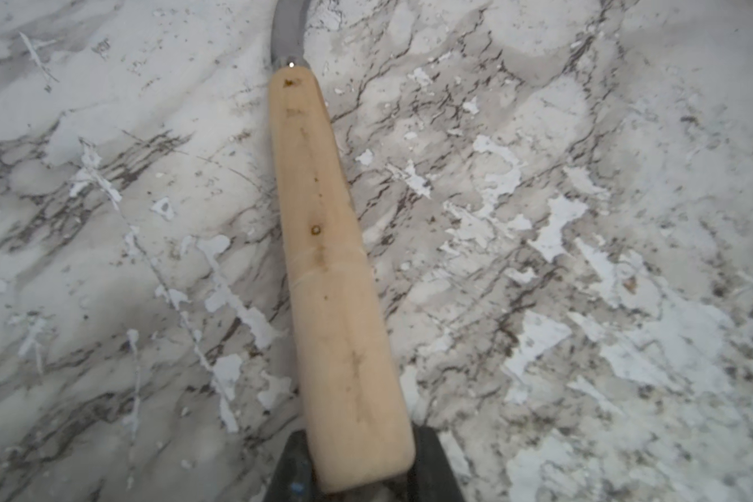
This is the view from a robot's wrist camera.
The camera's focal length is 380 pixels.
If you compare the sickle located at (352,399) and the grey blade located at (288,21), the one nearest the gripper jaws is the sickle.
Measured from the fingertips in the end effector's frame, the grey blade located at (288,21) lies 2.7 cm left, 8.9 cm up and 12.8 cm forward.
